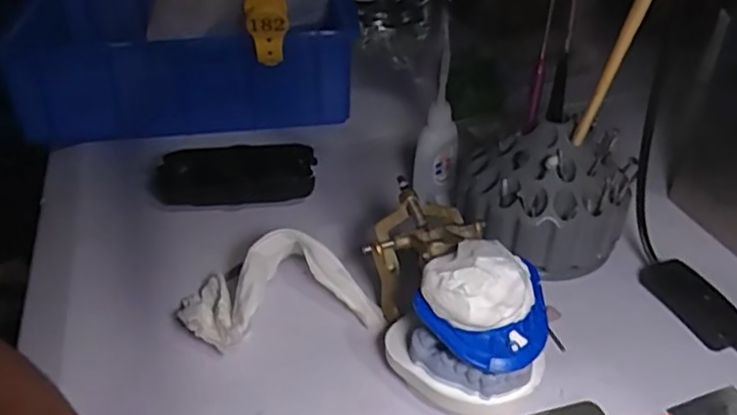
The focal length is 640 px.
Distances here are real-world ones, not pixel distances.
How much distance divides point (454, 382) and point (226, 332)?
0.406 feet

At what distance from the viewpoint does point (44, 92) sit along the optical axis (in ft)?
1.892

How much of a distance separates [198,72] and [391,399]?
0.342 m

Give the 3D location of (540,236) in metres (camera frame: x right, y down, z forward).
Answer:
(0.103, 0.017, 0.390)

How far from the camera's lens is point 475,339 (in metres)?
0.303

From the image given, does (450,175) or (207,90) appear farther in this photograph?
(207,90)

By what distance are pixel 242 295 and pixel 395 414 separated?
0.104 m

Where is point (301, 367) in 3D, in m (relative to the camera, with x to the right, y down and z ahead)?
(-0.036, 0.087, 0.347)

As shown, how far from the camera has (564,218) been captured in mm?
389

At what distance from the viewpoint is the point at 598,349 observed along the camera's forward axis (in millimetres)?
383

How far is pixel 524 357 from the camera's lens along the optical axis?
300mm

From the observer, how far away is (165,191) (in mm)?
474

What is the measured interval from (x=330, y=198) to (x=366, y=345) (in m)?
0.147

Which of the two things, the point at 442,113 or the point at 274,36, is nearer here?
the point at 442,113

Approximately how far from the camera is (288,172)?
460 mm

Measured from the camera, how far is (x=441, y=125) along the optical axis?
45.0cm

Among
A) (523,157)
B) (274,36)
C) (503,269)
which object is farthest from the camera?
(274,36)

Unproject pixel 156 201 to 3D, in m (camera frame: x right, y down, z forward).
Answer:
(-0.157, -0.005, 0.471)

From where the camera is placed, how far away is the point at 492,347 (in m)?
0.300

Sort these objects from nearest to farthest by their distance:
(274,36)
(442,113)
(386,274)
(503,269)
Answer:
(503,269) < (386,274) < (442,113) < (274,36)

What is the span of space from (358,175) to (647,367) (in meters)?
0.236

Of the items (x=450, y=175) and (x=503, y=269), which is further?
(x=450, y=175)

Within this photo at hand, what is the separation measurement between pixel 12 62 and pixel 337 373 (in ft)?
1.416
